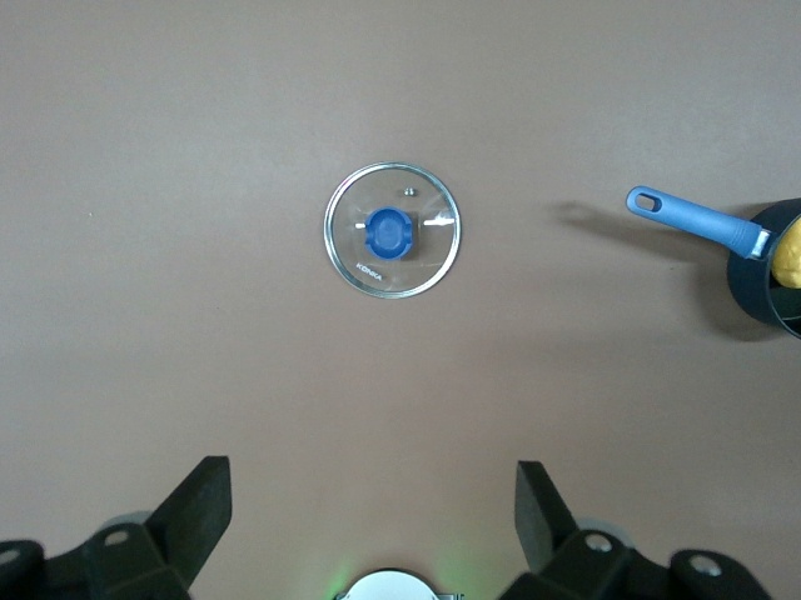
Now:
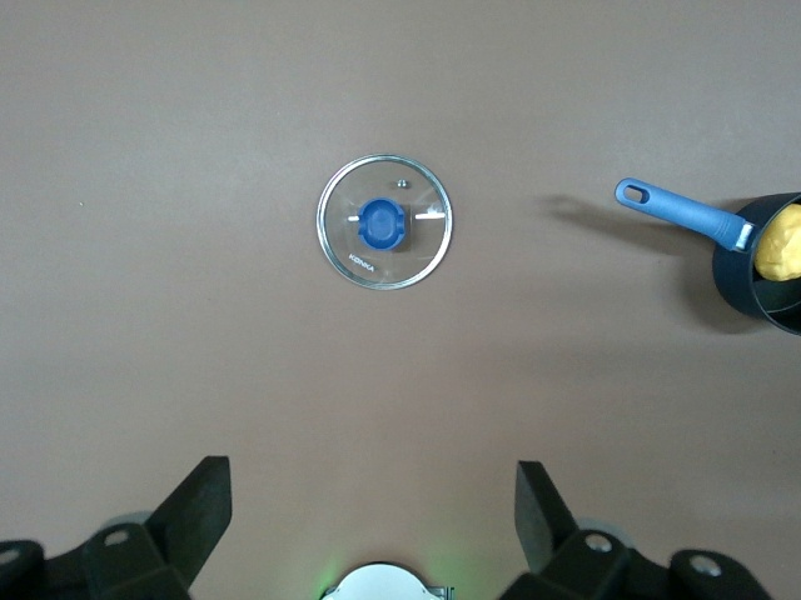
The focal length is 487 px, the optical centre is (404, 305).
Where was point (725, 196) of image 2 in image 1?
[740, 202]
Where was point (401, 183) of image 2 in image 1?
[408, 191]
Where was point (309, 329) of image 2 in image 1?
[317, 338]
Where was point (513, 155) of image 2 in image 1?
[522, 161]
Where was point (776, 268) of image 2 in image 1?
[794, 275]
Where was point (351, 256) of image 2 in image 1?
[358, 265]
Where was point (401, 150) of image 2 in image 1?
[408, 157]
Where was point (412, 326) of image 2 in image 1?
[420, 335]
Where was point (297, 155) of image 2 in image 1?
[303, 164]
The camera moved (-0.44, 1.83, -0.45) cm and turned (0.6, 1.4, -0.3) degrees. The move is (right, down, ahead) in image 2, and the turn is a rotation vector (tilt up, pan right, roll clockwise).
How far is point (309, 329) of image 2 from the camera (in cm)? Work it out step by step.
Same point in image 1: (317, 338)
Lens distortion: small
With the camera's turn undone = (317, 338) rotated by (-0.6, -1.4, 0.3) degrees = (304, 343)
Parallax in y = 343 - 329 = 14 px
Pixels from centre = 343 - 305 = 38 px
Depth = (focal length * move down - pixels from centre * move ahead) / parallax = (487 * 1.83 - 38 * (-0.45)) / 14 = (891.21 - (-17.1)) / 14 = 908.31 / 14 = 64.9 cm
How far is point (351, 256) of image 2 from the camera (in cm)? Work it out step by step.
Same point in image 1: (358, 265)
Lens distortion: small
With the camera's turn undone = (358, 265) rotated by (-0.6, -1.4, 0.3) degrees = (346, 270)
Parallax in y = 270 - 256 = 14 px
Pixels from centre = 270 - 305 = -35 px
Depth = (focal length * move down - pixels from centre * move ahead) / parallax = (487 * 1.83 - (-35) * (-0.45)) / 14 = (891.21 - 15.75) / 14 = 875.46 / 14 = 62.5 cm
